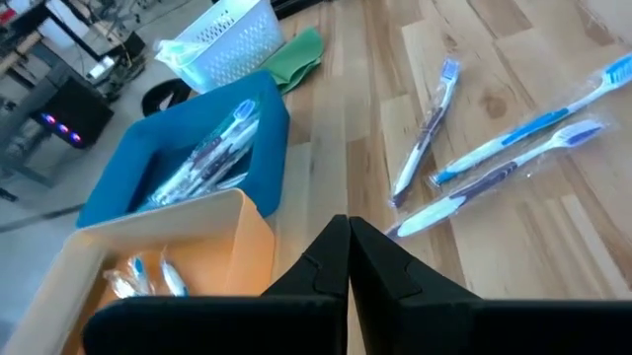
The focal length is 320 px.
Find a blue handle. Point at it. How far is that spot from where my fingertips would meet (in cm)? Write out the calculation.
Where the fingertips would meet: pixel (347, 236), depth ≈ 11.0 cm
Blue handle: pixel (551, 117), depth ≈ 26.6 cm
Ahead = object depth - fingertip depth = 26.6 - 11.0 = 15.6 cm
Right of the fingertips ≈ 18.6 cm
Down from the fingertips ≈ -7.2 cm
Total distance = sqrt(ahead^2 + right^2 + down^2) = sqrt(15.6^2 + 18.6^2 + (-7.2)^2) = 25.3 cm
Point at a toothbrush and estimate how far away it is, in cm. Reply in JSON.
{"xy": [576, 133], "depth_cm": 24.4}
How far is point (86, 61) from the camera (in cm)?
377.1
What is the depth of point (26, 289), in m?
2.088
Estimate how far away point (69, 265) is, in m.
0.364
